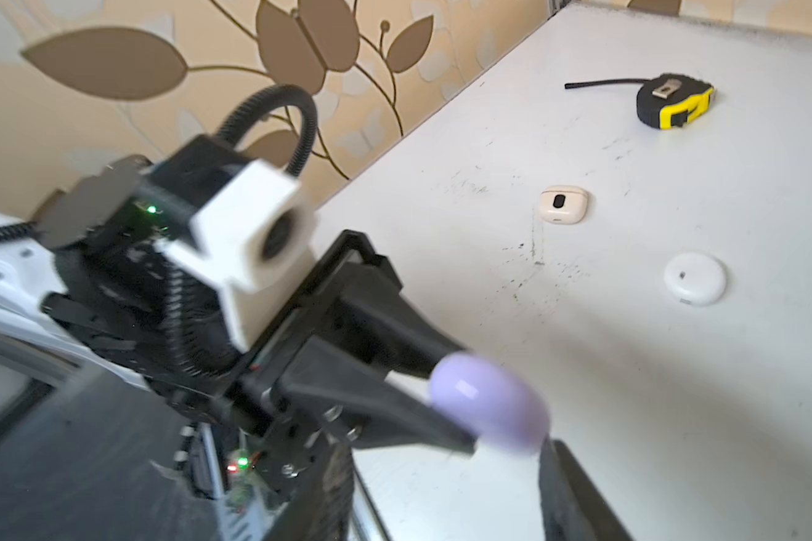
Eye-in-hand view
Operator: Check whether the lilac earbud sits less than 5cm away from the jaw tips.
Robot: nope
